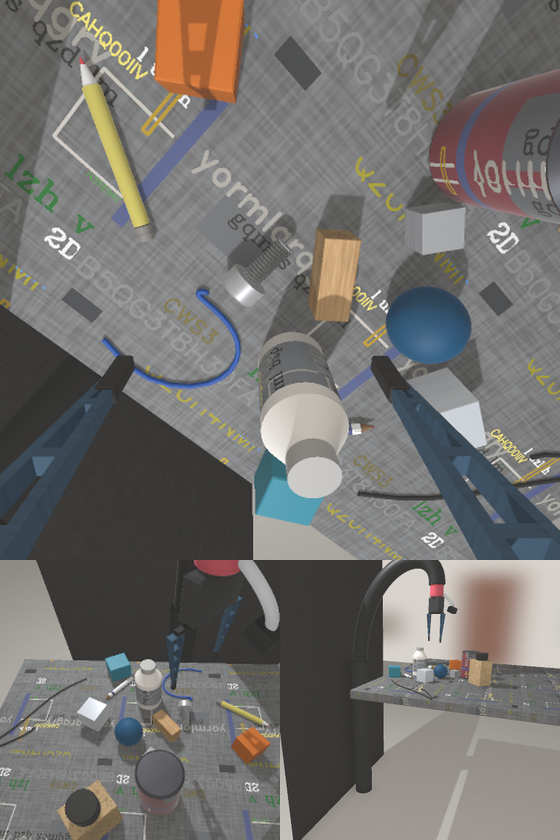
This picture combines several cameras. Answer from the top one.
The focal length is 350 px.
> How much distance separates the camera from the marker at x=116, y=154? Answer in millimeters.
222mm
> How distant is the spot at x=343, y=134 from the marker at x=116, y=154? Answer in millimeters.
154mm
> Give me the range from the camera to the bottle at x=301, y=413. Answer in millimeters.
208mm
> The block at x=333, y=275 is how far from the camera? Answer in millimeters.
241mm
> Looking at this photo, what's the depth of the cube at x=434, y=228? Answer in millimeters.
241mm
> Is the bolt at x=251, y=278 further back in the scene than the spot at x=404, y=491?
Nope
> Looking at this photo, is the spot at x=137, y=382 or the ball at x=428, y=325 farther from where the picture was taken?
The spot at x=137, y=382
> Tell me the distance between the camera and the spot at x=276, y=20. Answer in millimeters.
216mm
